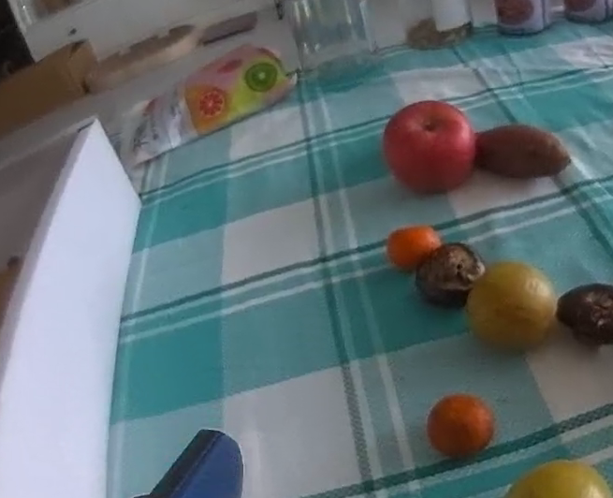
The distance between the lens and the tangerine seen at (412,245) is 35.0cm.
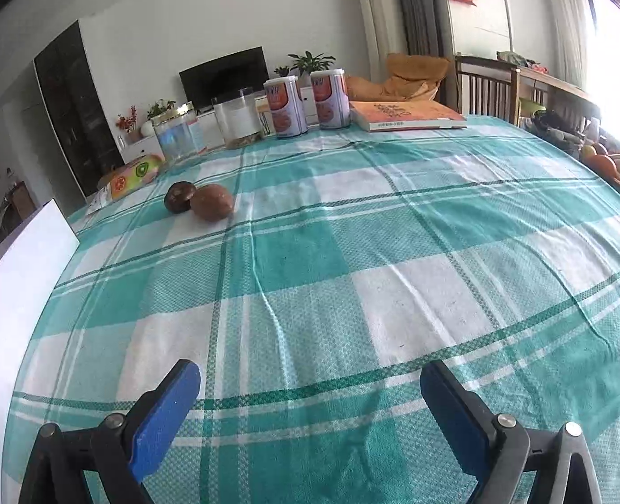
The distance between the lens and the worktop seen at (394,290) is 17.2cm.
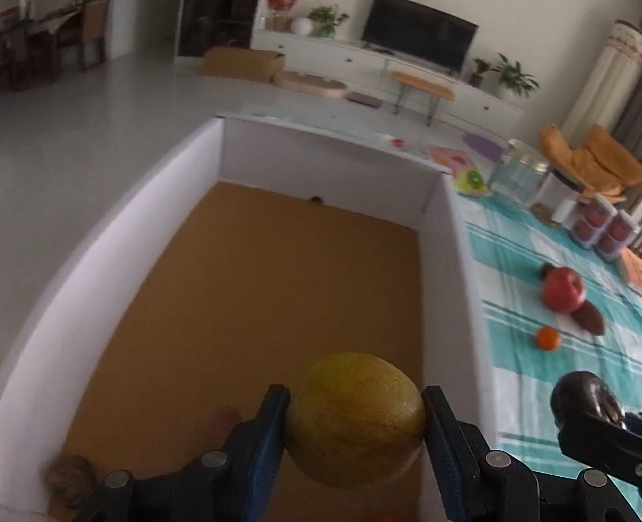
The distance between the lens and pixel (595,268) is 54.1cm.
